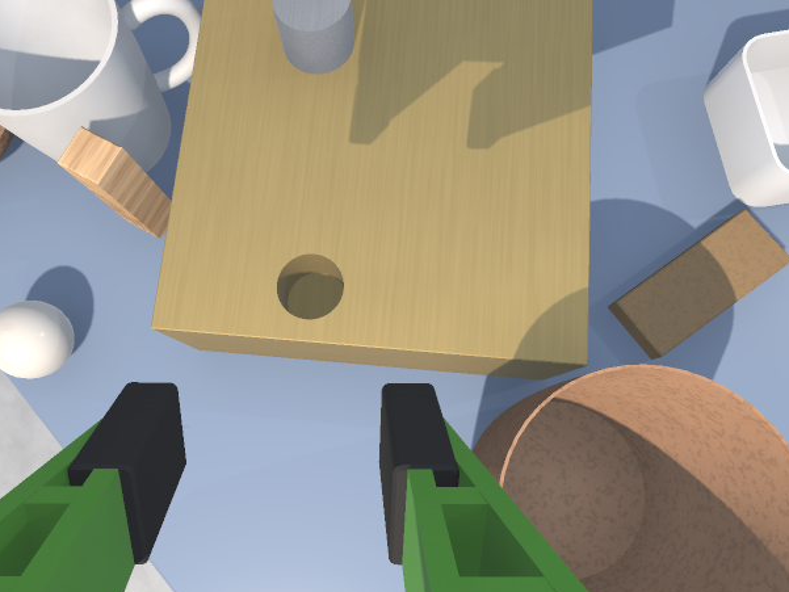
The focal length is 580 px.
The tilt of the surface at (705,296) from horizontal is 0°.
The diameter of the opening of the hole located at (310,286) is 1.1 in.
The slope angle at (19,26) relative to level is 86°.
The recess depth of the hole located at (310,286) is 1.1 in.
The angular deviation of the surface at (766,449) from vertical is 0°.
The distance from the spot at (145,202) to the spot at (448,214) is 6.0 in.
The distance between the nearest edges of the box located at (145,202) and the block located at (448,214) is 0.9 in.
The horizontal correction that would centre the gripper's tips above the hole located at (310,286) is 2.4 in.
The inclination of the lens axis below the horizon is 77°.
